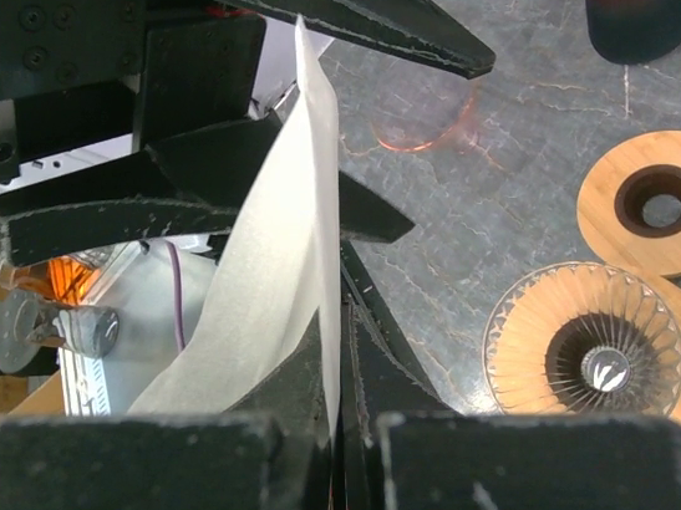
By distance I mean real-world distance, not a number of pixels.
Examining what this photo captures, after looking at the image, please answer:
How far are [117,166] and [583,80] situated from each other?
0.476m

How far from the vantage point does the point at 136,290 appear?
0.900m

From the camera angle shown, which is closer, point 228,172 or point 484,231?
point 228,172

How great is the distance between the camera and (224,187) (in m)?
0.168

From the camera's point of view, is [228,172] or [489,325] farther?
[489,325]

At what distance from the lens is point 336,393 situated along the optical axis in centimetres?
8.6

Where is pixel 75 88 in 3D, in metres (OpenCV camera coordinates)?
(-0.080, -0.050, 0.161)

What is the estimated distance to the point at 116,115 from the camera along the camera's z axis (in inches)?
6.87

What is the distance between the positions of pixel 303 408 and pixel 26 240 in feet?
0.355

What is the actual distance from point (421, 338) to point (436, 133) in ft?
0.752

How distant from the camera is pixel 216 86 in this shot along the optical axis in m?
0.182

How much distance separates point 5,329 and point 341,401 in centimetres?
97.2

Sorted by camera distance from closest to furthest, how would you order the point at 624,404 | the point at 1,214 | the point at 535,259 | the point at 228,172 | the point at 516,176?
the point at 1,214 < the point at 228,172 < the point at 624,404 < the point at 535,259 < the point at 516,176

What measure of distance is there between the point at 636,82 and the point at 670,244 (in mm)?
165

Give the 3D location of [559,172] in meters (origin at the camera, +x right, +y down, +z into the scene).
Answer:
(0.205, -0.077, 0.497)

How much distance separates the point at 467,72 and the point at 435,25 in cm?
1.5

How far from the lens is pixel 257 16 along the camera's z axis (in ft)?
0.587

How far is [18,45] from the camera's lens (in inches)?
4.98

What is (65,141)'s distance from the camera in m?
0.168

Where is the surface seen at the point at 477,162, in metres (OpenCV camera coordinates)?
(0.143, -0.097, 0.556)

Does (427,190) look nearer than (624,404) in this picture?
No

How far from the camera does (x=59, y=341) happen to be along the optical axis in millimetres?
882

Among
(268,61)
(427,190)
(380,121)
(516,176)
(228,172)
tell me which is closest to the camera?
(228,172)
